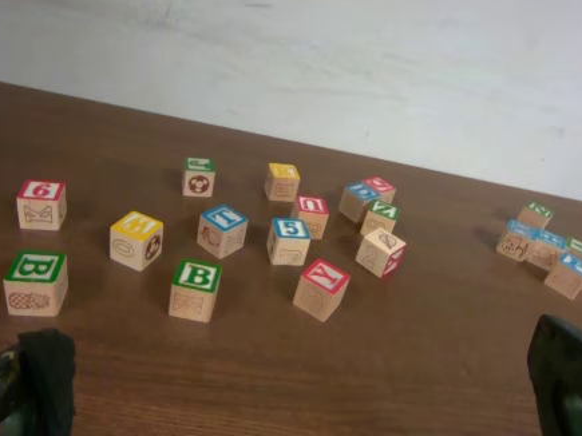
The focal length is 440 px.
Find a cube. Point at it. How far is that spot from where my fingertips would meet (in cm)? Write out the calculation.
Where the fingertips would meet: at (284, 350), depth ≈ 9.5 cm
Cube: at (42, 197), depth ≈ 34.7 cm
Forward = object depth − fingertip depth = 34.7 − 9.5 = 25.2 cm
Right of the fingertips ≈ -19.7 cm
Down from the fingertips ≈ -3.3 cm
Total distance = √(forward² + right² + down²) = √(25.2² + (-19.7)² + (-3.3)²) = 32.2 cm
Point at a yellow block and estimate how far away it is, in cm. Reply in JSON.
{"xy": [137, 226], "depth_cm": 34.1}
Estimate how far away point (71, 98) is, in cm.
59.5
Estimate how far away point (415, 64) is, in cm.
57.4
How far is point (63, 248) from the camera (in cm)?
34.6
